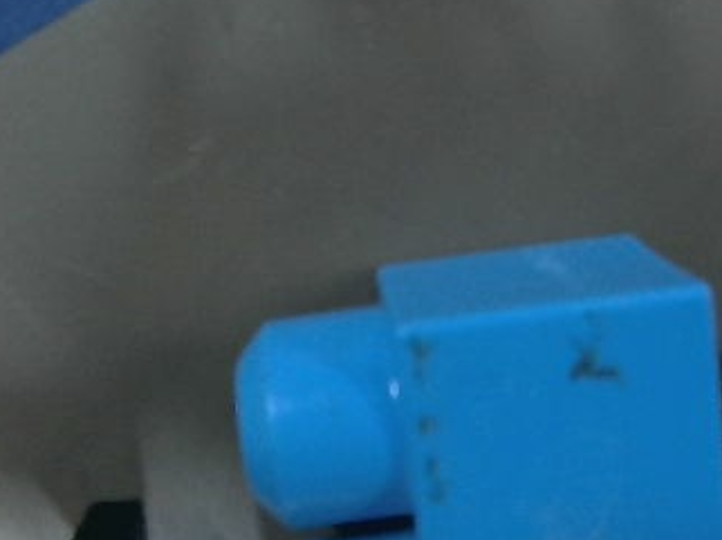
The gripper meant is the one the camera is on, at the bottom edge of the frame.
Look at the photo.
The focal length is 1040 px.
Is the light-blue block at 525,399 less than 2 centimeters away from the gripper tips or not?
no
